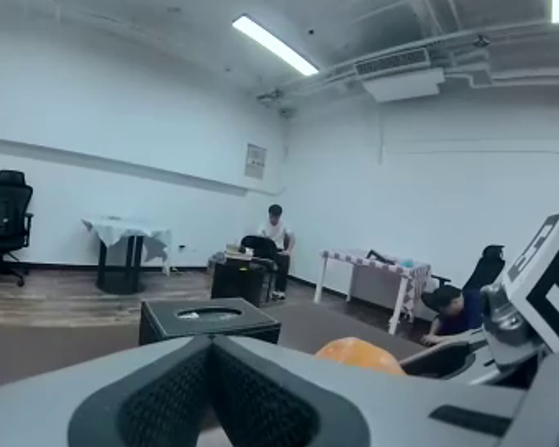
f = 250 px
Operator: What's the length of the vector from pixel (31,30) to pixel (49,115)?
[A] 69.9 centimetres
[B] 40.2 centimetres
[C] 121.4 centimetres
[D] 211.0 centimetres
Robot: [C] 121.4 centimetres
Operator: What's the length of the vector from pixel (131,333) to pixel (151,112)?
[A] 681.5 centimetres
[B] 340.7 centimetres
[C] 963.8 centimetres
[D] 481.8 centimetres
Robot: [B] 340.7 centimetres
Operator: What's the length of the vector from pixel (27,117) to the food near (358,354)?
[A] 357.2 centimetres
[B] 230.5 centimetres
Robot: [A] 357.2 centimetres
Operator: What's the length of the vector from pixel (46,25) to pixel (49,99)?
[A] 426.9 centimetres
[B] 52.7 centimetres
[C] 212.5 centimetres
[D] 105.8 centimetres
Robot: [D] 105.8 centimetres
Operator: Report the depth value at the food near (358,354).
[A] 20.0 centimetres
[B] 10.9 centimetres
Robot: [A] 20.0 centimetres
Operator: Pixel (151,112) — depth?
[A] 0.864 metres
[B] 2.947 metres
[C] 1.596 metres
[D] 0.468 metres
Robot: [B] 2.947 metres
